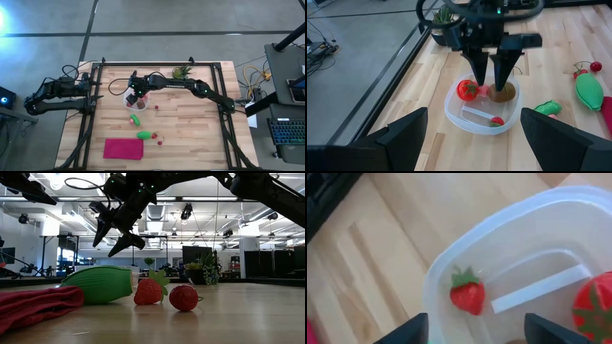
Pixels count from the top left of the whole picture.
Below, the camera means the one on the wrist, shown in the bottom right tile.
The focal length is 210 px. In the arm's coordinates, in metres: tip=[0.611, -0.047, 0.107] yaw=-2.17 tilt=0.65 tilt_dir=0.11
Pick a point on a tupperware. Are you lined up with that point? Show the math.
Tupperware: at (440, 280)
Spot straight below the gripper: (520, 318)
Offset right in the image ≈ -0.061 m
Offset up in the image ≈ 0.034 m
Image right, in the arm's axes = (cos(yaw), sin(yaw)) = (cos(-2.17), sin(-2.17)) = (-0.564, -0.826)
Image up, in the arm's axes = (-sin(yaw), cos(yaw)) = (0.826, -0.564)
Move = offset right × image right + offset up × image up = -0.061 × (-0.564, -0.826) + 0.034 × (0.826, -0.564) = (0.062, 0.031) m
Target = tip + move = (0.611, -0.047) + (0.062, 0.031) = (0.673, -0.016) m
Length of the move = √(0.062² + 0.031²) = 0.069 m
Lined up (within 0.02 m)? 0.069 ≥ 0.02, so no
